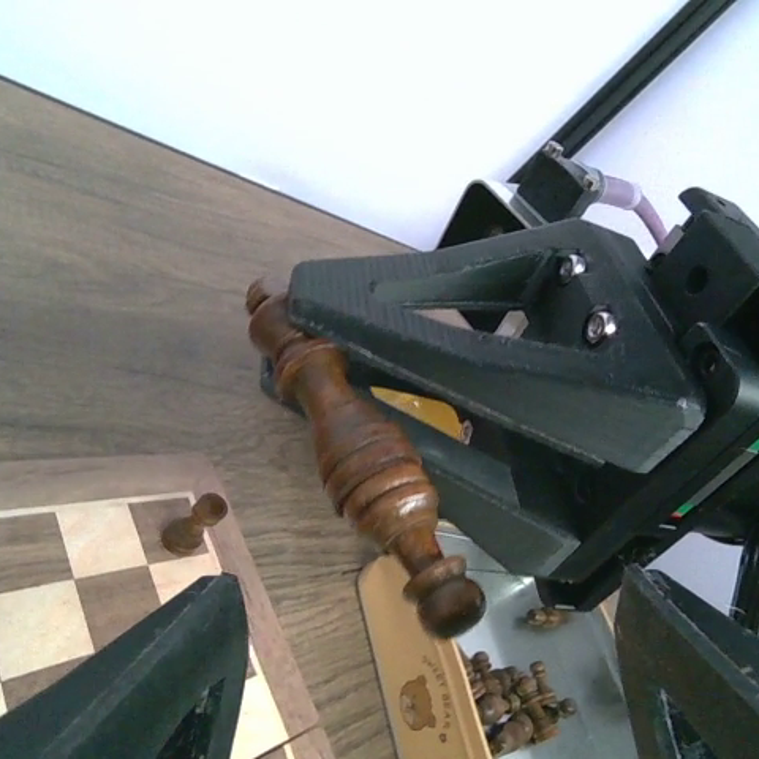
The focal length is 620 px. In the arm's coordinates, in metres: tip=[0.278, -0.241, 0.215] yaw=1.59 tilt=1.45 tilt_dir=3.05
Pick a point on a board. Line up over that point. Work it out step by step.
Board: pixel (27, 589)
Going straight down, the gripper lands at: (432, 610)
Error right in the picture ≈ -0.035 m
Error up in the picture ≈ 0.084 m
Picture right, in the arm's axes = (cos(yaw), sin(yaw)) = (cos(1.59), sin(1.59)) = (-0.019, 1.000)
Picture up, in the arm's axes = (-sin(yaw), cos(yaw)) = (-1.000, -0.019)
Move = error right * picture right + error up * picture up = -0.035 * (-0.019, 1.000) + 0.084 * (-1.000, -0.019) = (-0.083, -0.037) m
Target = tip + move = (0.278, -0.241) + (-0.083, -0.037) = (0.195, -0.278) m
Distance to move = sqrt((-0.083)^2 + (-0.037)^2) = 0.091 m
Lined up before the move (within 0.02 m)? 0.091 >= 0.02, so no
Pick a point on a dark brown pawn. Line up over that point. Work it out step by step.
Dark brown pawn: pixel (185, 533)
Going straight down, the gripper lands at: (432, 610)
Error right in the picture ≈ 0.005 m (measured parallel to the ground, though from here the point appears left of the landing spot)
Error up in the picture ≈ 0.128 m
Picture right, in the arm's axes = (cos(yaw), sin(yaw)) = (cos(1.59), sin(1.59)) = (-0.019, 1.000)
Picture up, in the arm's axes = (-sin(yaw), cos(yaw)) = (-1.000, -0.019)
Move = error right * picture right + error up * picture up = 0.005 * (-0.019, 1.000) + 0.128 * (-1.000, -0.019) = (-0.128, 0.003) m
Target = tip + move = (0.278, -0.241) + (-0.128, 0.003) = (0.150, -0.238) m
Distance to move = sqrt((-0.128)^2 + 0.003^2) = 0.128 m
Lined up before the move (within 0.02 m)? 0.128 >= 0.02, so no
